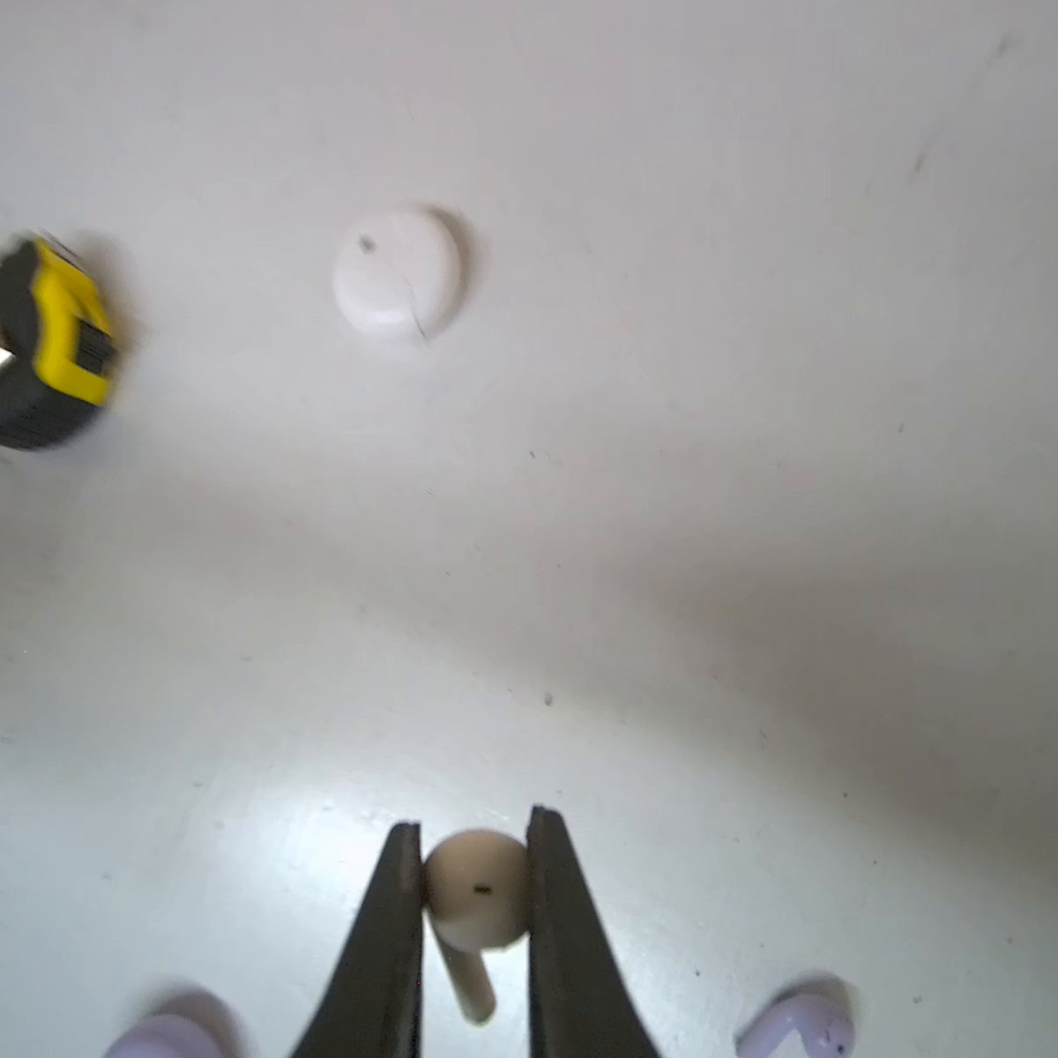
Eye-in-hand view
Operator: Give me the depth of the yellow-and-black tape measure. Use millimetres. Roughly is fine.
Robot: about 235 millimeters
Operator: I'd like to know the width of the round white case. Use millimetres. Roughly is fine.
Robot: about 52 millimeters
Operator: Not the pixel distance, the real one: how far is the round white case at (396, 274) from the cream earbud at (475, 889), in millimetres? Roughly is fine.
Robot: about 191 millimeters
Operator: Between the cream earbud and the round white case, which is nearer the lens?
Robot: the cream earbud
